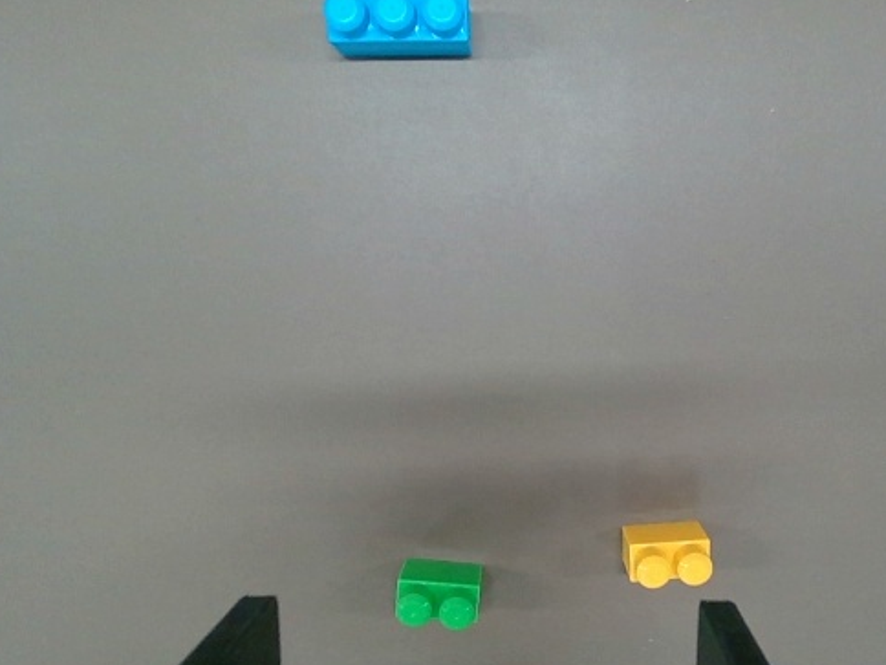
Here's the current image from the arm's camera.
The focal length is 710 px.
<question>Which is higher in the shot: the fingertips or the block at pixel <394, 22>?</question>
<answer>The block at pixel <394, 22></answer>
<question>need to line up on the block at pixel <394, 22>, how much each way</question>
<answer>Left by 8.3 centimeters; up by 24.7 centimeters</answer>
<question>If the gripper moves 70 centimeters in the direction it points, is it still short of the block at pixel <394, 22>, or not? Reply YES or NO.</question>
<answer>NO</answer>
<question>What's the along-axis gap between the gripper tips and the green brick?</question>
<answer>35.7 centimeters</answer>
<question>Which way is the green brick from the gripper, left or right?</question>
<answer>Left</answer>
